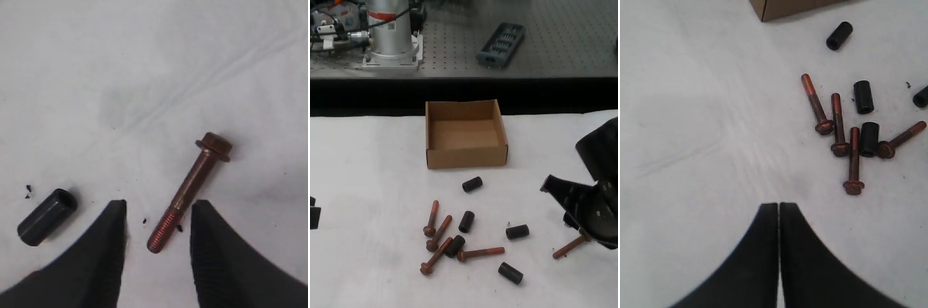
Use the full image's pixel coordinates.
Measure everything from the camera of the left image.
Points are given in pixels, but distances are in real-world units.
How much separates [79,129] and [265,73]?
0.112 meters

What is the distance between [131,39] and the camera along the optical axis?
0.188 metres

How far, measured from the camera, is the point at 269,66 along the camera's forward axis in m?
0.167

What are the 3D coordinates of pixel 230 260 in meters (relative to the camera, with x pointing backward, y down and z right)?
(-0.079, 0.026, 0.019)

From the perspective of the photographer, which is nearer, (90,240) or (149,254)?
(90,240)

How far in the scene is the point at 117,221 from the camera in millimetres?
103

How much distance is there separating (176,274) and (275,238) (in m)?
0.056

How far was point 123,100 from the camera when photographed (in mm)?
187

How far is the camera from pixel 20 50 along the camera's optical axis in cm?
20.6

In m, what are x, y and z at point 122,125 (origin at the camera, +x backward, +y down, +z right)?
(-0.186, -0.017, -0.019)

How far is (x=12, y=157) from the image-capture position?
0.203 m

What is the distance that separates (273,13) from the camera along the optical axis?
0.549 feet

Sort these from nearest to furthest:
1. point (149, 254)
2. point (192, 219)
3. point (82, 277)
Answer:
1. point (82, 277)
2. point (192, 219)
3. point (149, 254)

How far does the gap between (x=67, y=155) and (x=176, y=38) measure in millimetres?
95

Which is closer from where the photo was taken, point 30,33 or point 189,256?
point 189,256

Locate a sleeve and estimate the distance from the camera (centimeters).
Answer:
(47, 216), 18.3 centimeters

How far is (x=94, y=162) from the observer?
0.621 feet

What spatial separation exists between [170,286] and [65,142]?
103 mm
